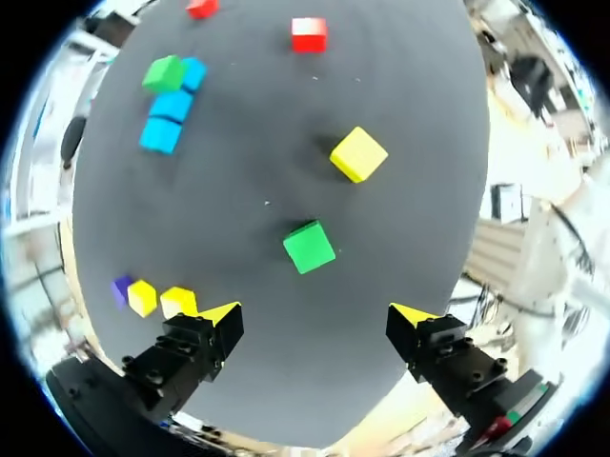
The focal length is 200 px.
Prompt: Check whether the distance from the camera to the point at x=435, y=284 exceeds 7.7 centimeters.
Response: yes

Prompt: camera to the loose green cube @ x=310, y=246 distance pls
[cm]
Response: 14.7 centimeters

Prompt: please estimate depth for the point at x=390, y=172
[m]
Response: 0.166 meters

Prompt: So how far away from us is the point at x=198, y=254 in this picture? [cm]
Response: 18.0 centimeters

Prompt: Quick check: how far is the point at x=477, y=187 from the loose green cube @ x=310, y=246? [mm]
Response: 196 millimeters

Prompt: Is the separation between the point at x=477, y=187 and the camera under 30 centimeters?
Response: yes

